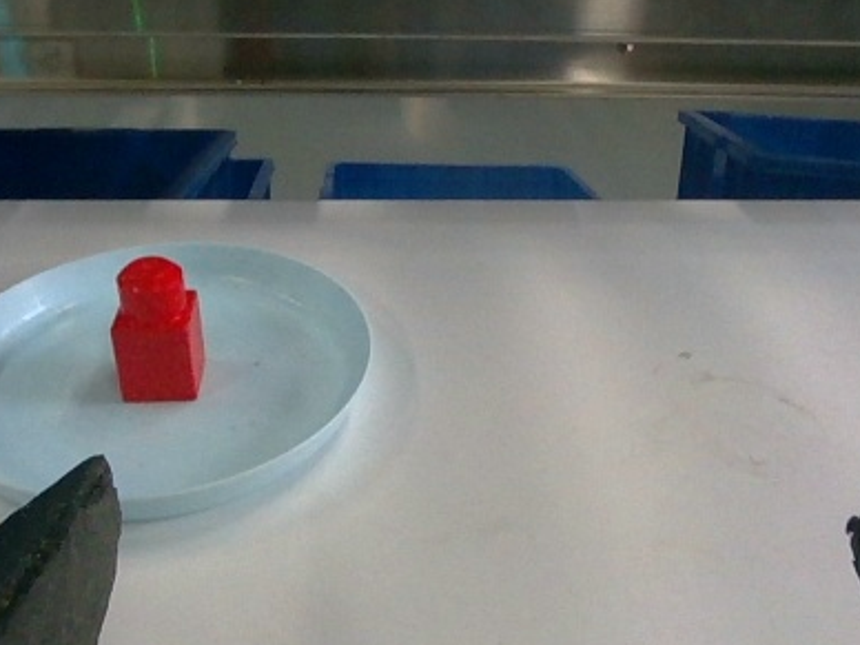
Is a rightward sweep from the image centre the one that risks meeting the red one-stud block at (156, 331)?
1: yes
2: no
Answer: 2
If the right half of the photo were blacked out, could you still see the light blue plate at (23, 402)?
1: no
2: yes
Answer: 2
